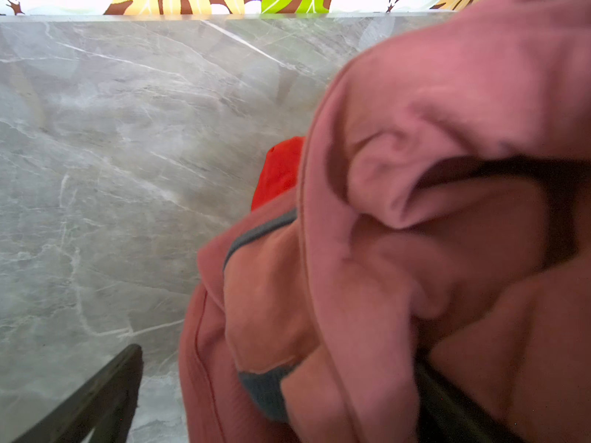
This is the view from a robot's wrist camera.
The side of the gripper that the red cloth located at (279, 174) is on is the right.
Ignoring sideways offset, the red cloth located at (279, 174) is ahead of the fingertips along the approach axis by 14.3 cm.
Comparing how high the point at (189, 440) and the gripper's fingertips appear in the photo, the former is lower.
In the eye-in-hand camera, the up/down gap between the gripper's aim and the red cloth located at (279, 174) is 2.5 cm up.
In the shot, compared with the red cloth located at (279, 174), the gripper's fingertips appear lower.
